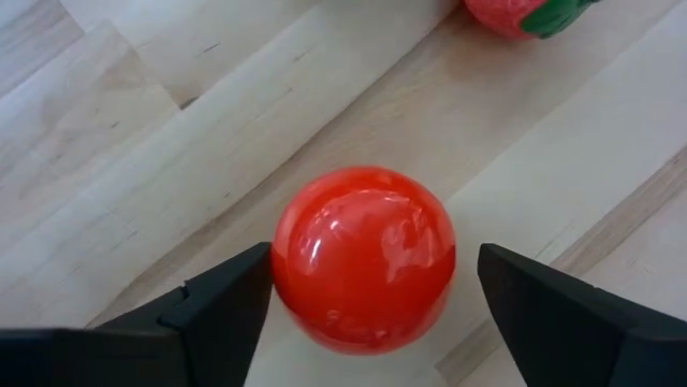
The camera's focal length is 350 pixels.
how much distance between gripper fingers and the shiny red ball fruit seen at (363,258)
Use millimeters. Format: JSON
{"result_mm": 26}
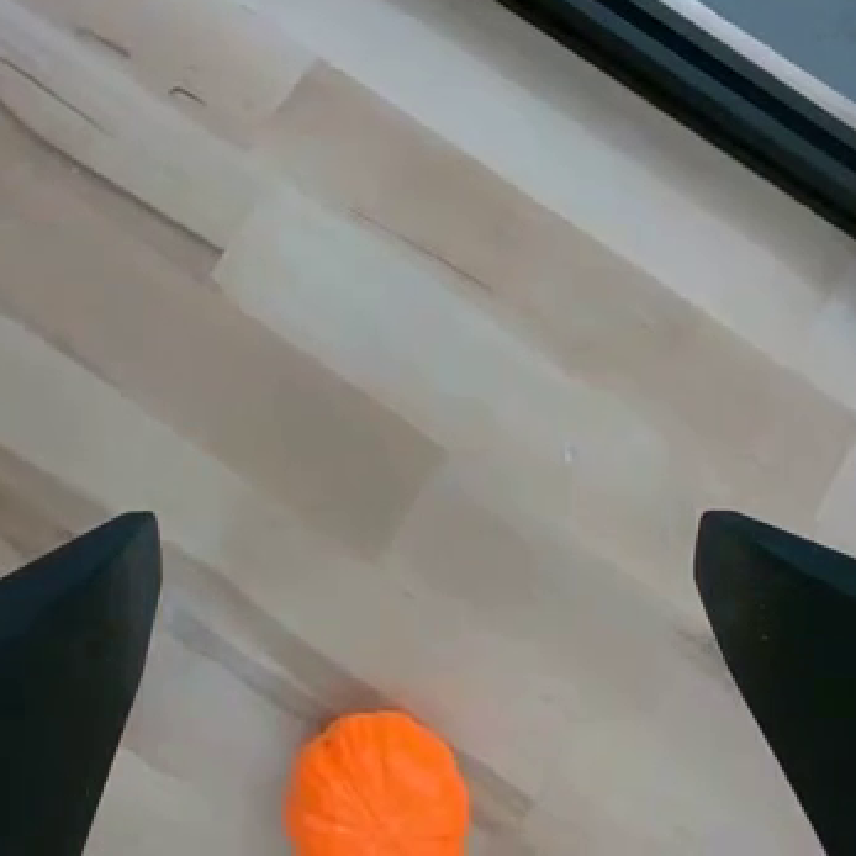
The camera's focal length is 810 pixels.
how much distance between gripper fingers and the orange fruit seen at (381,783)
Use millimeters. Format: JSON
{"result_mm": 135}
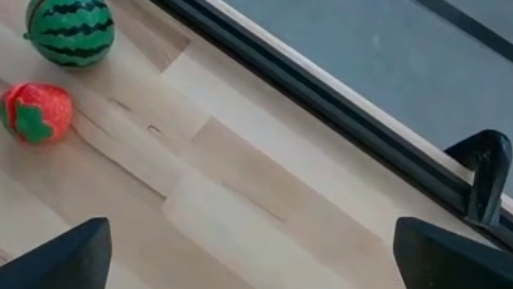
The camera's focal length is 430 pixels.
how much distance between gripper fingers and the striped melon seen at (69,22)
Use millimeters. Format: JSON
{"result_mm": 250}
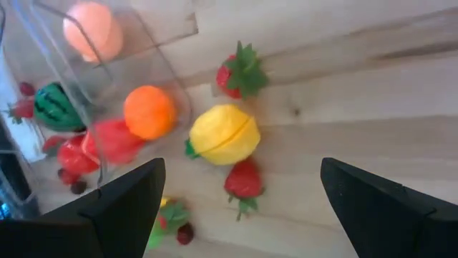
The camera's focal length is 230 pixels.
how much distance between gripper fingers and the yellow fruit seen at (223,134)
Use millimeters. Format: JSON
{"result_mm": 65}
